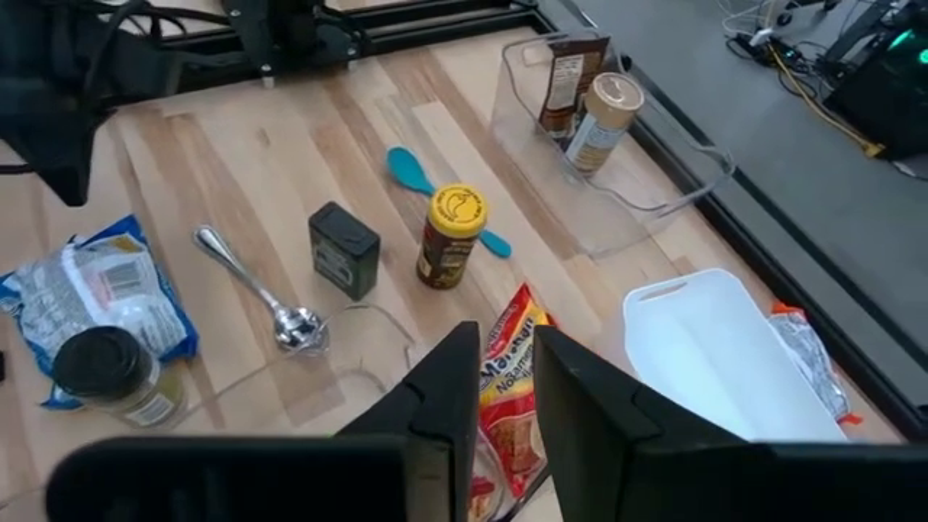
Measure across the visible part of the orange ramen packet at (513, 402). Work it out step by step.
Physical size: about 16.0 cm
Edges: (507, 481), (522, 286)
Apparent size = sqrt((522 - 507)^2 + (481 - 286)^2) = 196 px
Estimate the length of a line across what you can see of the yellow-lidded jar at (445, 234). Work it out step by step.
Physical size: about 4.5 cm
Edges: (423, 229), (474, 242)
Apparent size = sqrt((474 - 423)^2 + (242 - 229)^2) = 53 px
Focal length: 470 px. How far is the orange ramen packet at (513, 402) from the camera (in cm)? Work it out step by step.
Depth = focal length * physical size / apparent size = 470 * 16.0 / 196 = 38.4 cm
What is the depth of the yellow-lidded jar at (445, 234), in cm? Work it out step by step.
Depth = focal length * physical size / apparent size = 470 * 4.5 / 53 = 39.9 cm
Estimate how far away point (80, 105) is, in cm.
32.0
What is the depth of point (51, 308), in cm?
34.0
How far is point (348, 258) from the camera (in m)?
0.39
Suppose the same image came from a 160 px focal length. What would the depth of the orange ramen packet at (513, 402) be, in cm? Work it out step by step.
Depth = focal length * physical size / apparent size = 160 * 16.0 / 196 = 13.1 cm
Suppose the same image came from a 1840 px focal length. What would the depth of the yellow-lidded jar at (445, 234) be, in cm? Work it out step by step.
Depth = focal length * physical size / apparent size = 1840 * 4.5 / 53 = 156.2 cm
